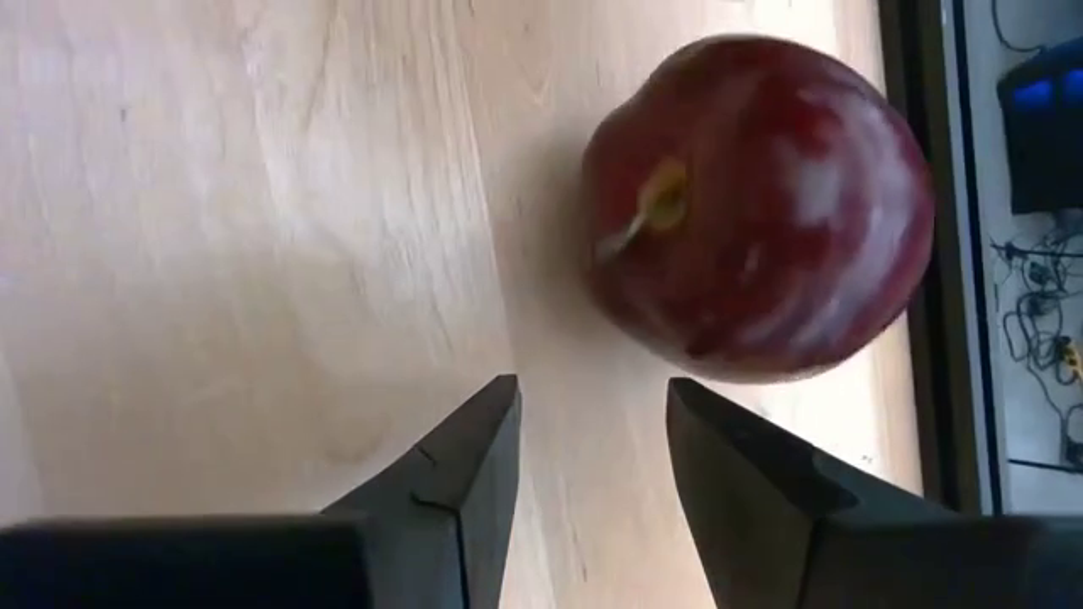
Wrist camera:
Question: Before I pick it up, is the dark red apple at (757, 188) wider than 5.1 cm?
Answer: Yes.

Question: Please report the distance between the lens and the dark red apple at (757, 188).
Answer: 9.6 cm.

